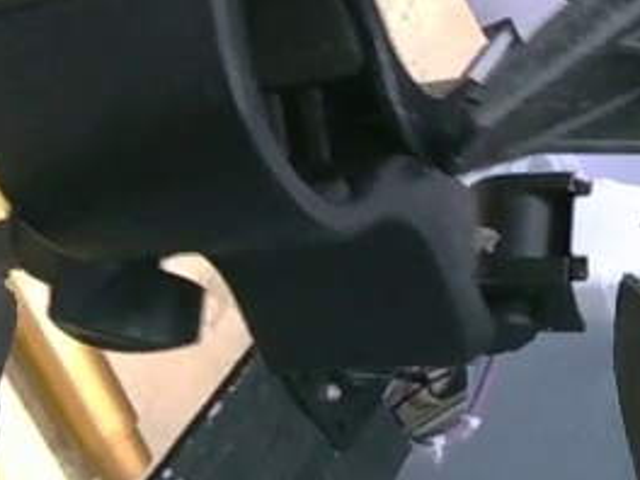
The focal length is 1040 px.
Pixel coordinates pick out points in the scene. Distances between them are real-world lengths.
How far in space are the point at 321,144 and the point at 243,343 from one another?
0.431 m

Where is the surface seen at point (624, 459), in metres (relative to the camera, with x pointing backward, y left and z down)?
(-0.846, -0.244, 0.174)

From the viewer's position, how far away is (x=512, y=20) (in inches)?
32.70

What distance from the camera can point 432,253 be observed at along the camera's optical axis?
0.159m

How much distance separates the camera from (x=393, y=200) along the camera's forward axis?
0.152 metres

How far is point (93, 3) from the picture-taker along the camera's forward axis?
0.120 meters

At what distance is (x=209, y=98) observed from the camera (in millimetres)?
119

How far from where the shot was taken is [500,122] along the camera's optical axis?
16.0 cm

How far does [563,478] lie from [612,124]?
624mm

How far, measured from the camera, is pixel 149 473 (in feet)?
1.682

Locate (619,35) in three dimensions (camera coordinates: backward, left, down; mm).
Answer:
(-167, -49, -34)

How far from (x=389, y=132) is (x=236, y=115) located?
0.039 m

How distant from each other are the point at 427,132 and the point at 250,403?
41.8 cm

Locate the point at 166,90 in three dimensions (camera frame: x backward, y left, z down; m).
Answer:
(-0.120, 0.018, -0.017)

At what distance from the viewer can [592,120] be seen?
18.9cm

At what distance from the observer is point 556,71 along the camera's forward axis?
0.162 metres

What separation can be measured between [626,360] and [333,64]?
5.6 centimetres
